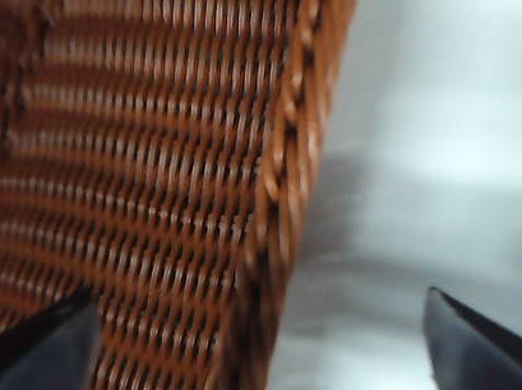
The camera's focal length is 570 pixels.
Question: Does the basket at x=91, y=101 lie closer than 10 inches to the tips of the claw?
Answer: yes

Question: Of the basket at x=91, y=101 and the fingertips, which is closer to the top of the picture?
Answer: the basket at x=91, y=101

